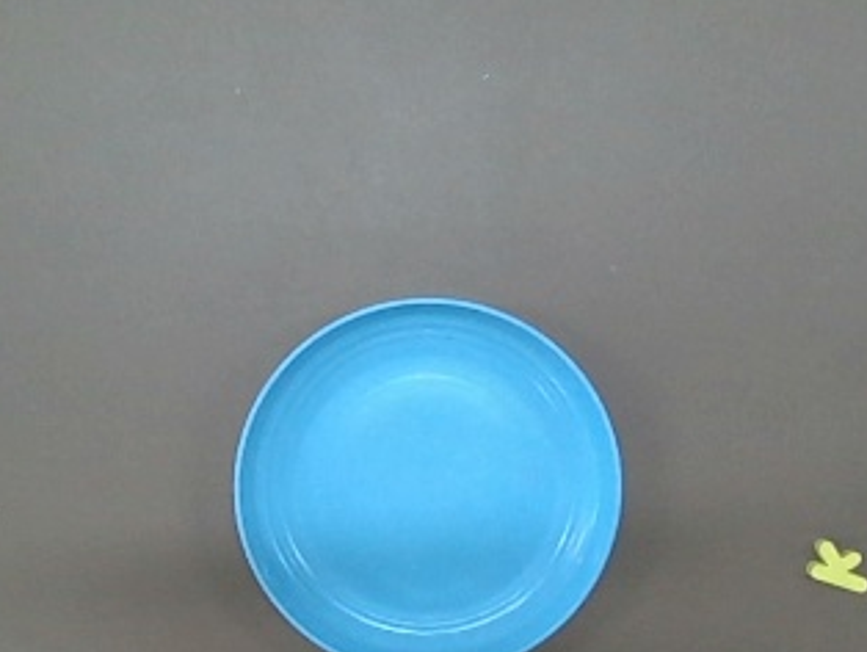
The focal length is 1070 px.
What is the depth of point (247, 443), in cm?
54.1
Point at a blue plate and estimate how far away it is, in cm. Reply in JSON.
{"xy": [429, 487], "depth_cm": 56.6}
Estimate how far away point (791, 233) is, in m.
0.552
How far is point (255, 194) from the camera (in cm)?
54.5
